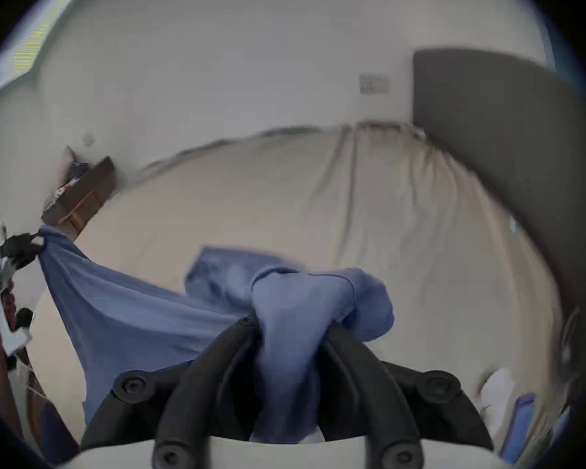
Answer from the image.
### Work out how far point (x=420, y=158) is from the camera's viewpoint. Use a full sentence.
Point (x=420, y=158) has a depth from the camera of 59.9 cm.

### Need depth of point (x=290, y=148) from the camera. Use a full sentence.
The distance between the camera and point (x=290, y=148) comes out to 77.6 cm.

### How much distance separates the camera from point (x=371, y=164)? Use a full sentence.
From the lens, point (x=371, y=164) is about 58.8 cm away.

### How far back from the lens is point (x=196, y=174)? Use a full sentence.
The range from the camera to point (x=196, y=174) is 74.2 cm.

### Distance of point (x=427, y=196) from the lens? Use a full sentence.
Along the camera's viewing axis, point (x=427, y=196) is 43.8 cm out.

